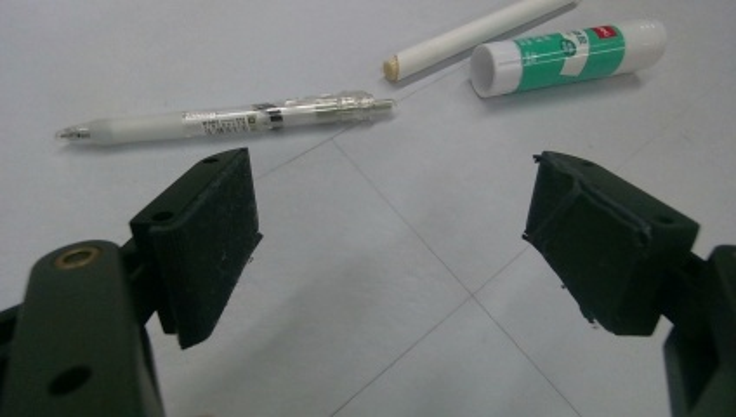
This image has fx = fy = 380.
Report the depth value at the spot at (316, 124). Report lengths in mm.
179 millimetres
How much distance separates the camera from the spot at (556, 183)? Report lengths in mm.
91 millimetres
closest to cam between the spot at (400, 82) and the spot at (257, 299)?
the spot at (257, 299)
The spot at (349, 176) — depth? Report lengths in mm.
165 millimetres
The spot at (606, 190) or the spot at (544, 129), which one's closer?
the spot at (606, 190)
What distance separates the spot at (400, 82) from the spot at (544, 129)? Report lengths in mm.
76 millimetres
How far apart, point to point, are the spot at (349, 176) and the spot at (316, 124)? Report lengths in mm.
34 millimetres
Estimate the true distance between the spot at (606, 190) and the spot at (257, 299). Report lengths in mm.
113 millimetres
